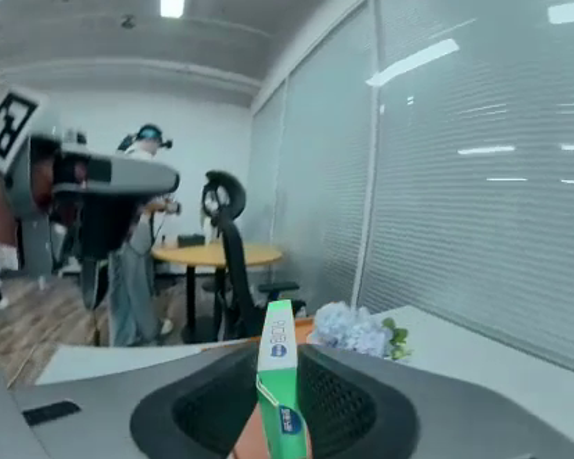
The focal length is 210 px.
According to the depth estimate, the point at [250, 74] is 297.7 centimetres from the camera.
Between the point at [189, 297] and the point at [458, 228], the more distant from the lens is the point at [189, 297].
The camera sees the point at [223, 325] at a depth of 87.7 centimetres.
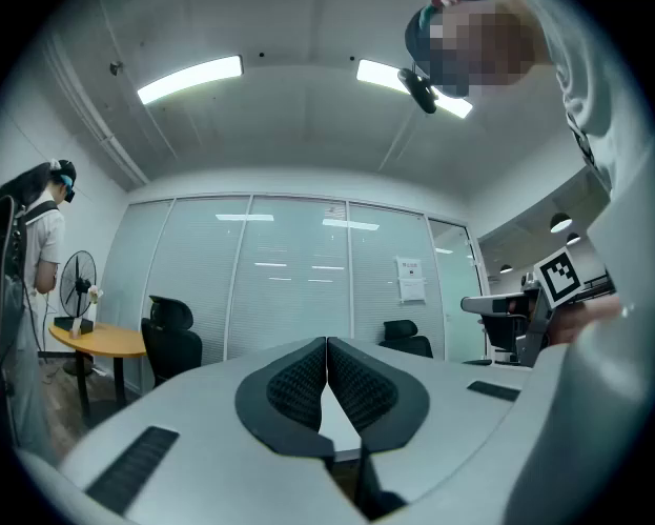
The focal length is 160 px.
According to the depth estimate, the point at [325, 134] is 220.5 centimetres from the camera.
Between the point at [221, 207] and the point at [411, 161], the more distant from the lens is the point at [411, 161].
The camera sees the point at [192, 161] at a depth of 186.2 centimetres.
